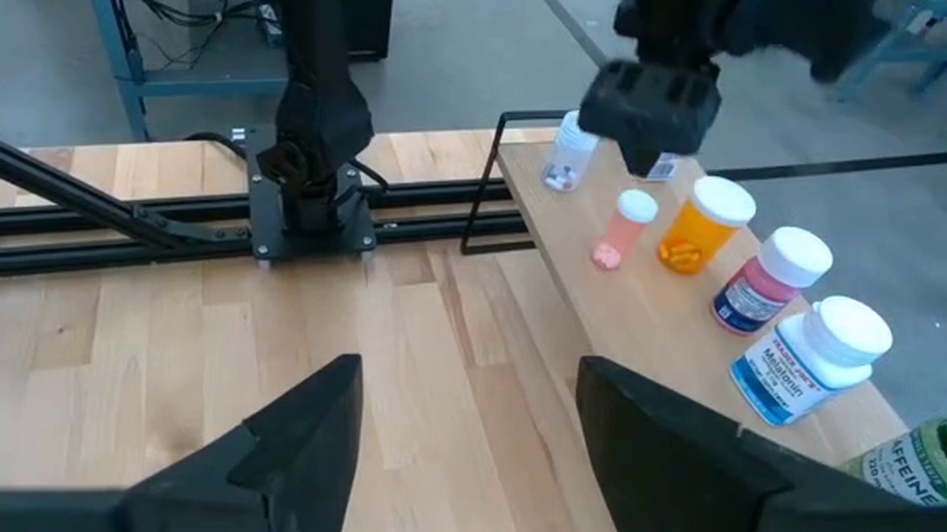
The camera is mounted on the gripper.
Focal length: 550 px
In your own frame, how far and which ways do you need to move to touch the green-capped bottle at (x=912, y=466)?
A: right: 0.247 m, then up: 0.129 m, then forward: 0.135 m
B: right: 0.247 m, then down: 0.129 m, then forward: 0.135 m
C: left: 0.247 m, then down: 0.129 m, then forward: 0.135 m
D: left: 0.247 m, then up: 0.129 m, then forward: 0.135 m
B
On which side, left or right, of the fingers is the white cap at (x=795, y=258)?
A: left
B: right
B
In which direction and by how much should the end effector translate sideways to align with the small white bottle at (x=570, y=173)?
A: left: 0.119 m
B: right: 0.119 m
B
